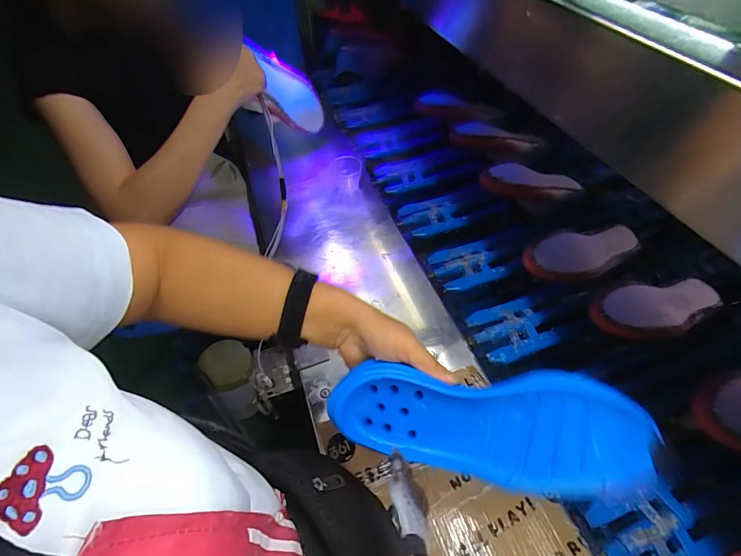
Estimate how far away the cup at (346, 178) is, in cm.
74.3
